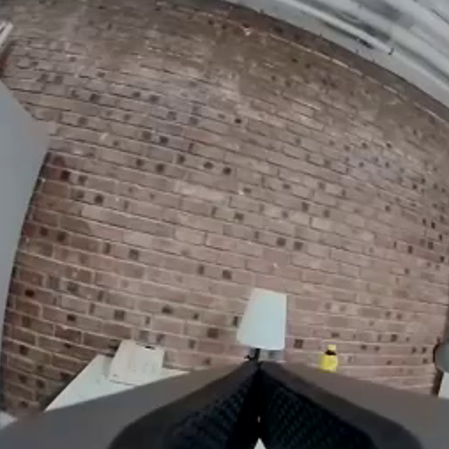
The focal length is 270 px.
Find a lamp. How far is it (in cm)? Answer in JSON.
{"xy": [262, 315], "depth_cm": 81.0}
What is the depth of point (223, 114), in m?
1.11
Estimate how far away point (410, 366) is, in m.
1.31
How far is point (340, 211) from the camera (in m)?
1.24
